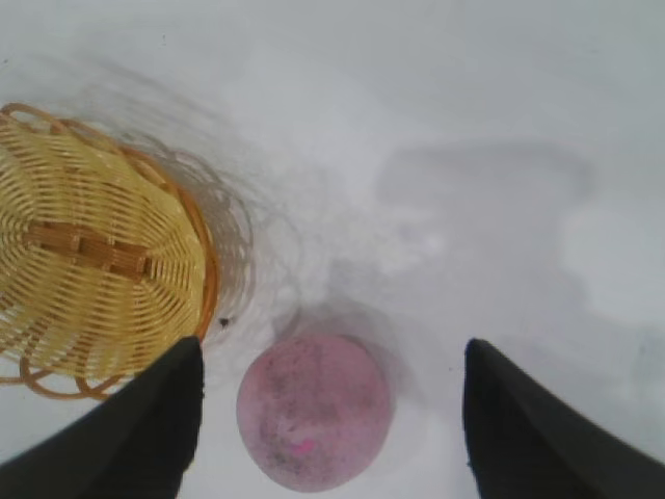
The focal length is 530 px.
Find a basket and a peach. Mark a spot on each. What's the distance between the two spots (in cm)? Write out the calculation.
Basket: pixel (99, 261), depth ≈ 26.3 cm
Peach: pixel (314, 411), depth ≈ 19.9 cm
Offset across the image ≈ 12.0 cm
Depth offset = 26.3 - 19.9 = 6.4 cm
Distance = √(offset across the image² + depth offset²) = √(12.0² + 6.4²) = 13.6 cm
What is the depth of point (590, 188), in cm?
21.5
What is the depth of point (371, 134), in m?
0.238
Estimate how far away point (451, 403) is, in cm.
23.0
